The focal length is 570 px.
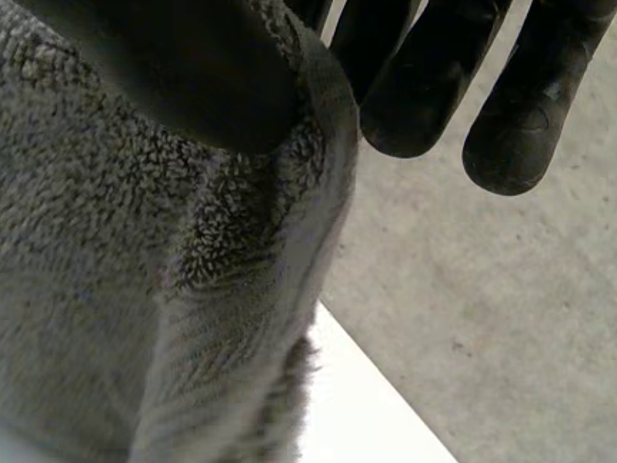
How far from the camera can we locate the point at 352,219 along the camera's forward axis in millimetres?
771

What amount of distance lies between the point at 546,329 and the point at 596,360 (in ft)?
0.217

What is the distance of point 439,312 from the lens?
74.3 centimetres

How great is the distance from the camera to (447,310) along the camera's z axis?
29.05 inches

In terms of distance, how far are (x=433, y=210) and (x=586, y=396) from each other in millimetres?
291

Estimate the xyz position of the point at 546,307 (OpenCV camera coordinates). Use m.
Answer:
(0.293, 0.094, 0.689)

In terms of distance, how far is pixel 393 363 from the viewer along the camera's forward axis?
0.777m

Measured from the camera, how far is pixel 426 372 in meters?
0.760

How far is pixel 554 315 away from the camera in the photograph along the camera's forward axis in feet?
2.253

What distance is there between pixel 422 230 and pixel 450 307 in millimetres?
107

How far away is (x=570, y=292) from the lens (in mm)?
675

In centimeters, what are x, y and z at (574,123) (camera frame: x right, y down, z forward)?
(31.5, -12.7, 64.5)

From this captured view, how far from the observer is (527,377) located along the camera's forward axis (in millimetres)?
710

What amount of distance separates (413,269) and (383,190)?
11.1cm

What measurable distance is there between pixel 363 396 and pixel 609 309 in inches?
12.32

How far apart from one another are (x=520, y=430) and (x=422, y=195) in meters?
0.325

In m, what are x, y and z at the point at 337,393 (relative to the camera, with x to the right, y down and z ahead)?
(0.035, 0.189, 0.673)

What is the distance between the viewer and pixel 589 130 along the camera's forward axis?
2.100 ft
